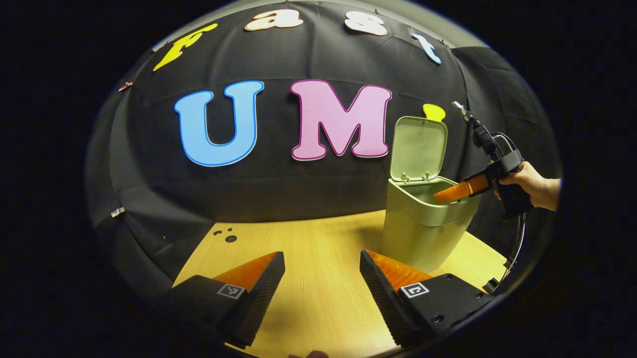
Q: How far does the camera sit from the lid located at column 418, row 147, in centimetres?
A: It's about 32.4 centimetres away.
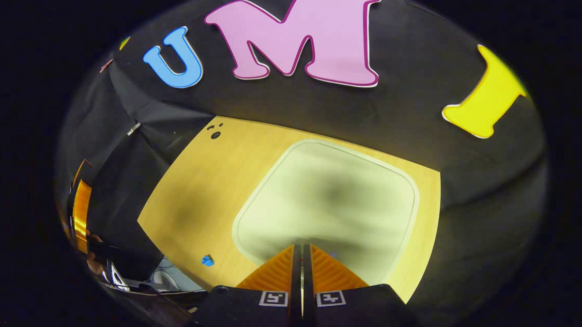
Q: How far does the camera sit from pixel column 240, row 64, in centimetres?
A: It's about 32.9 centimetres away.
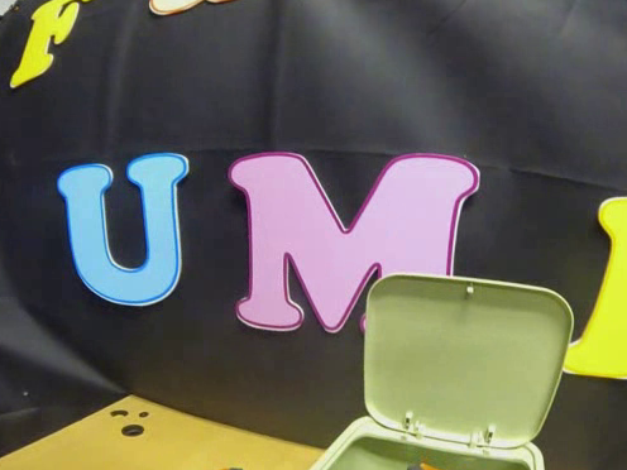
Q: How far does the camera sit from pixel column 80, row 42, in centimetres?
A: It's about 63.6 centimetres away.
